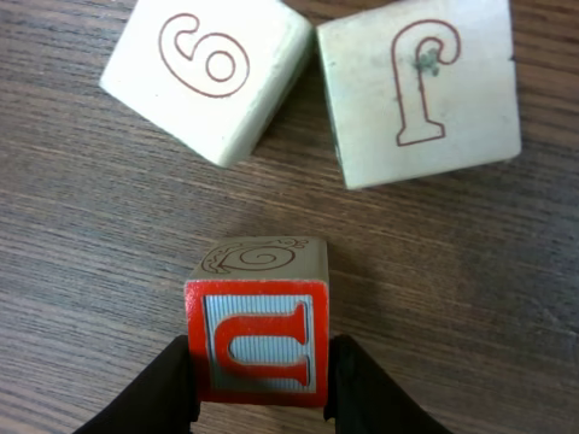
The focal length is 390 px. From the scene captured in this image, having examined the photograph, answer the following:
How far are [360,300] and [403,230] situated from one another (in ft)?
0.075

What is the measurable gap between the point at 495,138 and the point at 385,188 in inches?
1.41

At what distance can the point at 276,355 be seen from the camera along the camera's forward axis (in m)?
0.082

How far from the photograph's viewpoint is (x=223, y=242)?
105 millimetres

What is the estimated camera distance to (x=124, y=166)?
107 millimetres

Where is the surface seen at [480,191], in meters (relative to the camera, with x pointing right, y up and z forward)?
(0.048, 0.006, 0.100)

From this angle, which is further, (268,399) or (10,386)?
(10,386)

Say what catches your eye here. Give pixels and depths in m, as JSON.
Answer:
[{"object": "table", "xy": [12, 241], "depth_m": 0.115}, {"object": "numbered block", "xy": [208, 72], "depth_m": 0.070}, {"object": "red-framed block", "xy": [256, 324], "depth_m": 0.081}]

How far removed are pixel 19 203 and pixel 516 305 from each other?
144mm

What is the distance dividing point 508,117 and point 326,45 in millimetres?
33

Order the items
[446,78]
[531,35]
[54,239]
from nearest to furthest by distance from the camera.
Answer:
[446,78] → [531,35] → [54,239]

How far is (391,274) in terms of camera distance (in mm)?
108

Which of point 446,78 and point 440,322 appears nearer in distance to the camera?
point 446,78

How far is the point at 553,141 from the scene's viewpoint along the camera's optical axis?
9.6 cm

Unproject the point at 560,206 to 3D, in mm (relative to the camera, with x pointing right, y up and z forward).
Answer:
(67, 2, 100)

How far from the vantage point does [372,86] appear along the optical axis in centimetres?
6.8

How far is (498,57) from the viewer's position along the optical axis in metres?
0.065

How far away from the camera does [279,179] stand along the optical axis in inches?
4.08
